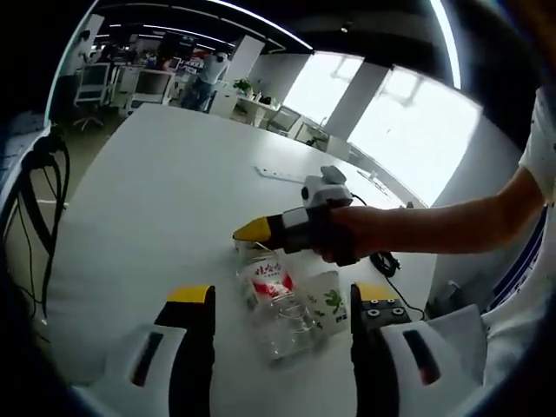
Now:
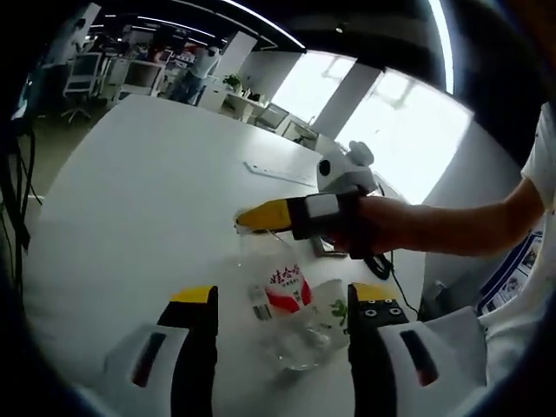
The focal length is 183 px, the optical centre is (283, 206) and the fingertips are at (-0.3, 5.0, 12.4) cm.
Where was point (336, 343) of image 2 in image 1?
[329, 331]
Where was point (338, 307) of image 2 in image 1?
[332, 297]
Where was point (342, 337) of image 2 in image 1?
[335, 325]
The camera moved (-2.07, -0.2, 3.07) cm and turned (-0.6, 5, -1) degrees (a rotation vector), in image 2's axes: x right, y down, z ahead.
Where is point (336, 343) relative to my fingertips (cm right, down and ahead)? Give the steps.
In image 1: (329, 331)
Lens distortion: too large to triangulate
Depth ≈ 15.4 cm
Right of the camera ≈ 5.9 cm
Down from the camera ≈ 15.1 cm
From the fingertips = (right, down, depth) - fingertips = (5.9, 15.1, 15.4) - (-0.3, 5.0, 12.4) = (6.2, 10.1, 3.0) cm
Between the fingers? no
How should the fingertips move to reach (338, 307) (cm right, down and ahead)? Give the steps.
In image 1: (332, 297)
Lens distortion: too large to triangulate
Depth ≈ 17.6 cm
Right of the camera ≈ 6.1 cm
Down from the camera ≈ 11.3 cm
From the fingertips = (right, down, depth) - fingertips = (6.1, 11.3, 17.6) - (-0.3, 5.0, 12.4) = (6.4, 6.3, 5.2) cm
Between the fingers? no
